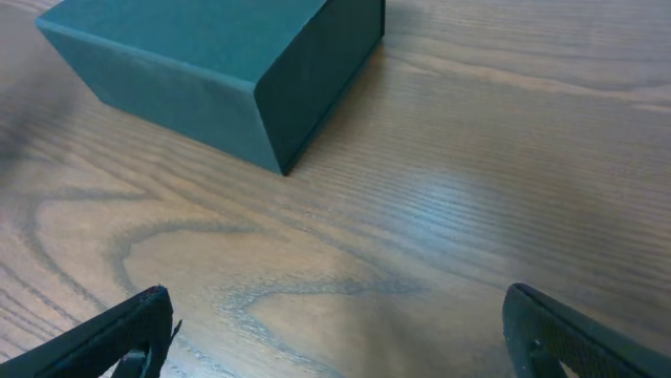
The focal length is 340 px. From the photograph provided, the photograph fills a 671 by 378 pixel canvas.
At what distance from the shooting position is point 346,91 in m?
0.286

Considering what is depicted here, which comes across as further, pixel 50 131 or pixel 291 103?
pixel 50 131

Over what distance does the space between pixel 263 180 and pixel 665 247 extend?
0.245 meters

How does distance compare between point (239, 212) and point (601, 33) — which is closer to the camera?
point (239, 212)

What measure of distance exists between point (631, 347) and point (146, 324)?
10.2 centimetres

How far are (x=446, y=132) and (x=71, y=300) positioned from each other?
0.272 meters

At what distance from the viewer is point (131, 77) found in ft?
0.758

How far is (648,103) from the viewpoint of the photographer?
245 millimetres

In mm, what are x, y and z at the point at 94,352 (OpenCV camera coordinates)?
(-47, 32, 66)

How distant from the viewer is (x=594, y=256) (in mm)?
190

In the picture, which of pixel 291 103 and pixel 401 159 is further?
pixel 401 159

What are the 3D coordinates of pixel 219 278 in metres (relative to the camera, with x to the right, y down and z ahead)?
(-0.069, 0.056, 0.207)

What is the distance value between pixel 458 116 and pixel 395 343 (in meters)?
0.170

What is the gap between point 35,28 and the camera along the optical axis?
0.405 metres

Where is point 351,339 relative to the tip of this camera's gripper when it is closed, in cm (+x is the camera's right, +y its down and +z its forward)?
(1.0, 4.6, 8.6)

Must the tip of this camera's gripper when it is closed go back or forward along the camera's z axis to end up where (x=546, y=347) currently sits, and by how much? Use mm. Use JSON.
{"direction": "back", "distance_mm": 17}

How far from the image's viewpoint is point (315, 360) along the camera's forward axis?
0.177 metres

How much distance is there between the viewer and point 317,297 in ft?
0.638

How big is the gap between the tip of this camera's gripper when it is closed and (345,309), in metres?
0.100

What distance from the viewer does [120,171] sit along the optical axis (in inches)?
10.40

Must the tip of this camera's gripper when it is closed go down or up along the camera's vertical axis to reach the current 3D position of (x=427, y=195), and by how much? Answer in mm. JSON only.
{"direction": "up", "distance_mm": 29}

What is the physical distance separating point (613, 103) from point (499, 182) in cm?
11.7

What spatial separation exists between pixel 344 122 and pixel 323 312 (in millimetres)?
144

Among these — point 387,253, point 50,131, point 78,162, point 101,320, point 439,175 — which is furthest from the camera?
point 50,131

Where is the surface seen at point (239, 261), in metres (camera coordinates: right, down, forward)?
(-0.058, 0.046, 0.211)

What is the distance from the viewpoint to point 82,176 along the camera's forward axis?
265 mm

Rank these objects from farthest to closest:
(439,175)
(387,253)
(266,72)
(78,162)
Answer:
(78,162), (439,175), (387,253), (266,72)
